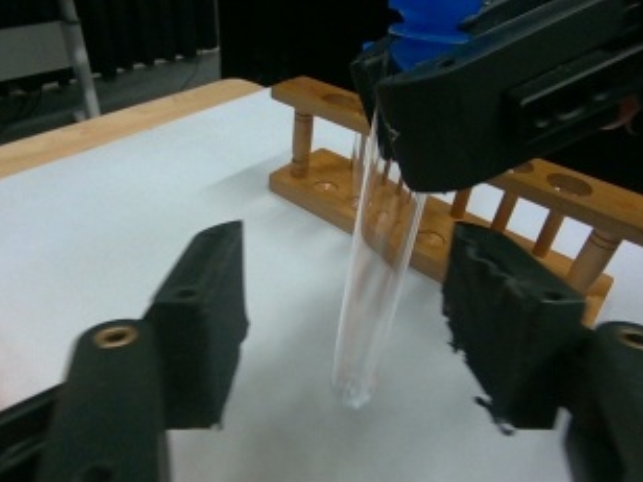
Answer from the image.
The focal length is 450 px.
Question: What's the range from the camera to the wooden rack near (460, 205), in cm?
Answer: 32.7 centimetres

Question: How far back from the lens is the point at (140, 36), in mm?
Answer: 2116 millimetres

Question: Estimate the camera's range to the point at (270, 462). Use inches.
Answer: 7.8 inches

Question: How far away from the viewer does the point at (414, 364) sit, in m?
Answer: 0.245 metres

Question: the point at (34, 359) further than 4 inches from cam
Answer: yes

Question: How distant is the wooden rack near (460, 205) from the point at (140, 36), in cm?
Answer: 223.9 centimetres

